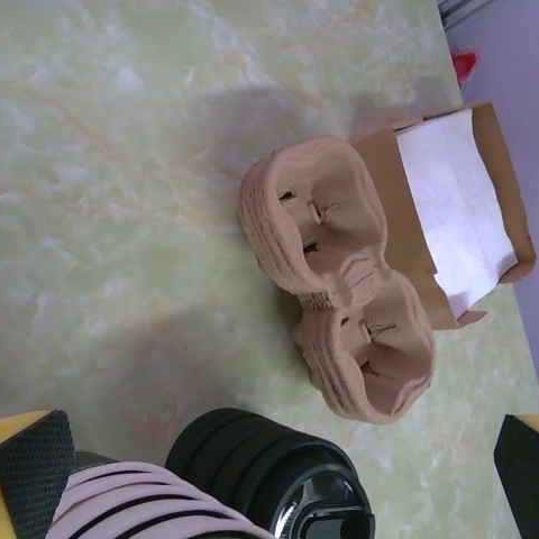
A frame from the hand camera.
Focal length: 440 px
**Question:** How much do the fingers need to go left or right to get in line with the brown cardboard box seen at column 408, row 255 (inches)? Roughly is fine.
**Answer:** right by 5

**Question:** How far must you still advance to be level with the brown cardboard box (inches)? Roughly is fine. Number only.
**Answer:** 12

